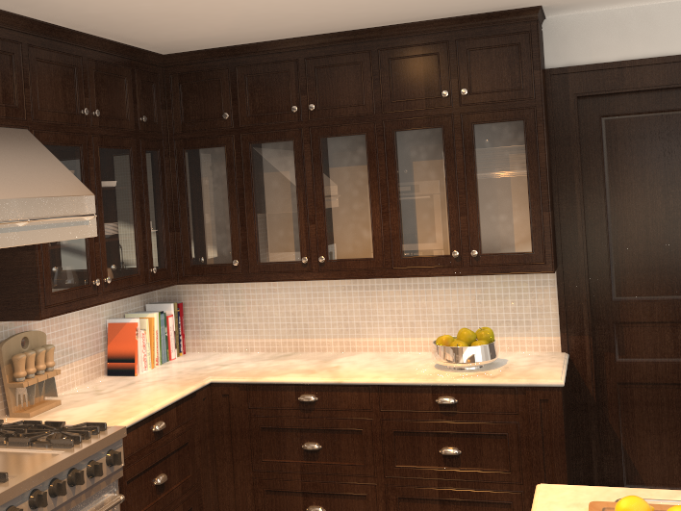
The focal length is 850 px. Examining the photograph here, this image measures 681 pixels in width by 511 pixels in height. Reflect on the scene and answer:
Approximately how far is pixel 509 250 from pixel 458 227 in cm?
26

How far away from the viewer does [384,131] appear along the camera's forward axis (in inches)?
166

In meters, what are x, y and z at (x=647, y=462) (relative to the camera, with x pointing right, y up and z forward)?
(1.53, -1.03, 4.39)

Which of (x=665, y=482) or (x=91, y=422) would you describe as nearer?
(x=91, y=422)

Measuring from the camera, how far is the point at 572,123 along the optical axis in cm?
424

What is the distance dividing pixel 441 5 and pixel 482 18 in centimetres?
34

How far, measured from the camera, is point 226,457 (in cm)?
429

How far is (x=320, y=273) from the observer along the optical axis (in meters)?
4.38

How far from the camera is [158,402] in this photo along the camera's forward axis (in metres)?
3.78

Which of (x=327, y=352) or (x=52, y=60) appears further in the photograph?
(x=327, y=352)

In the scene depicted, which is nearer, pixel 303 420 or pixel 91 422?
pixel 91 422

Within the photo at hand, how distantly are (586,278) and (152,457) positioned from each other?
7.39 feet

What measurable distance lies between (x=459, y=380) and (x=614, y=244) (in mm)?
1133

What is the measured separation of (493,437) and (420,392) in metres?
0.38

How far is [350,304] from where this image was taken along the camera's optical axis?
4.66 m

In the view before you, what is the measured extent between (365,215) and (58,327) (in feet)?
5.24

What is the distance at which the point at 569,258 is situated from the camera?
14.1 feet

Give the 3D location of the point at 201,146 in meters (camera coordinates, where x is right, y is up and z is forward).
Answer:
(-0.75, 0.58, 4.51)

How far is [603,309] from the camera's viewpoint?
4.37 metres

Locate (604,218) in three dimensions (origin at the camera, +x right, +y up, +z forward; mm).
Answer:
(1325, 187, 4321)

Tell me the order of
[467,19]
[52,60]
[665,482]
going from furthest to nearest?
[665,482] > [467,19] > [52,60]

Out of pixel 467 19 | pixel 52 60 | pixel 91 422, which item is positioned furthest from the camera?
pixel 467 19

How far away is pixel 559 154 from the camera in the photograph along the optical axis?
14.0ft
